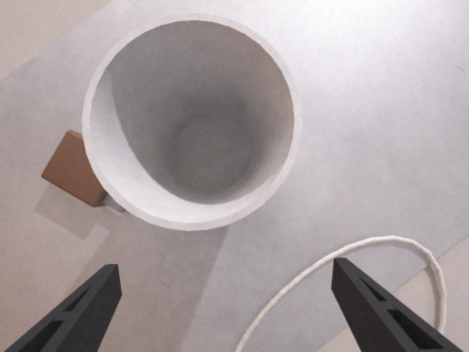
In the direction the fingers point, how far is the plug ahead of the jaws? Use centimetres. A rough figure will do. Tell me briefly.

Looks like 10 cm.

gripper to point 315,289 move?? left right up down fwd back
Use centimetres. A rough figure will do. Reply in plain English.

6 cm to the right, 7 cm down and 8 cm forward, gripper frame.

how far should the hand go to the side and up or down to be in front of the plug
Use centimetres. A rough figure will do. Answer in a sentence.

The move is 10 cm to the left and 1 cm up.

